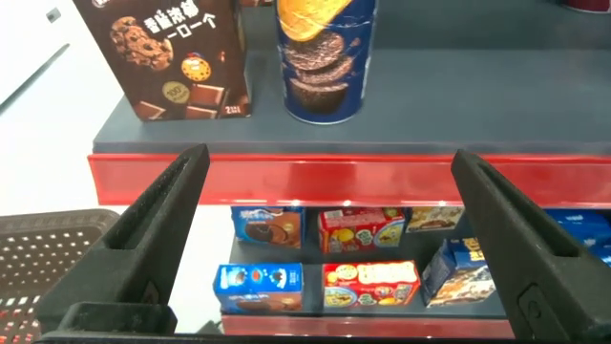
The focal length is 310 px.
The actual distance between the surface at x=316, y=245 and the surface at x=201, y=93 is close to 40.1 centimeters.
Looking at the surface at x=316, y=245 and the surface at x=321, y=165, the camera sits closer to the surface at x=321, y=165.
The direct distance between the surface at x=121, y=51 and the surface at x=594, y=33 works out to 39.7 centimeters.
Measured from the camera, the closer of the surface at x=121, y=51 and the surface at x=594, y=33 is the surface at x=121, y=51.
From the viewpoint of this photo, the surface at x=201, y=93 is 19.2 centimeters away.
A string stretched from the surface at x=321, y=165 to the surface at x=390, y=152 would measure 4.4 centimeters.
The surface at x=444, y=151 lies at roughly 19.4 centimeters from the camera.
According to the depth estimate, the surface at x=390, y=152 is 19.4 centimeters from the camera.
